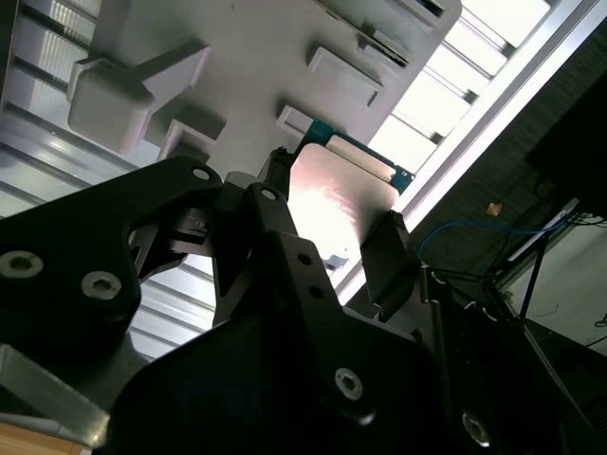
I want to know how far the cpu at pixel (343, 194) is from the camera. 15.6 cm
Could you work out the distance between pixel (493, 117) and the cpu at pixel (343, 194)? 21.3 cm
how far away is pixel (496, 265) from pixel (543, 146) 39.6 cm
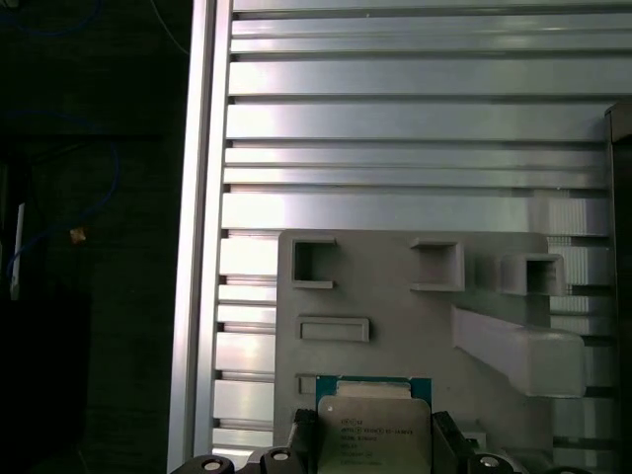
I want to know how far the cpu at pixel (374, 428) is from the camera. 12.4 cm
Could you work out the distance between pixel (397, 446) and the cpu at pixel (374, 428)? 0.9 cm
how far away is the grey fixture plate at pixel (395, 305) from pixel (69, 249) 120.7 cm
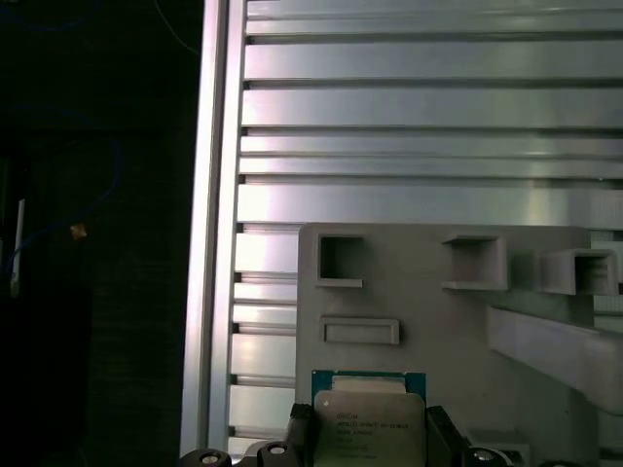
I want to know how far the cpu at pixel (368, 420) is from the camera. 12.9 cm
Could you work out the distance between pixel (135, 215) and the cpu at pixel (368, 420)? 117.9 cm
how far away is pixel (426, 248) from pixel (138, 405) 112.7 cm
